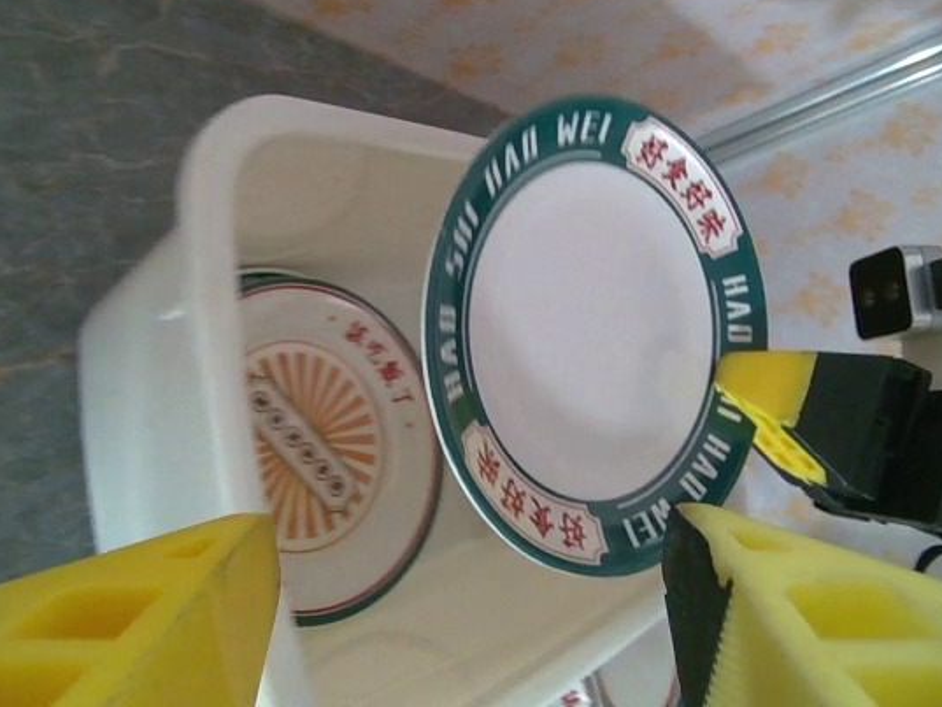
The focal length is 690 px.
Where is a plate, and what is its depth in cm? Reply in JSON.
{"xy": [595, 328], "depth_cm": 28.2}
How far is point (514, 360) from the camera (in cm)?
25.0
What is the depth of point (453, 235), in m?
0.22
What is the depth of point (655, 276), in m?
0.30
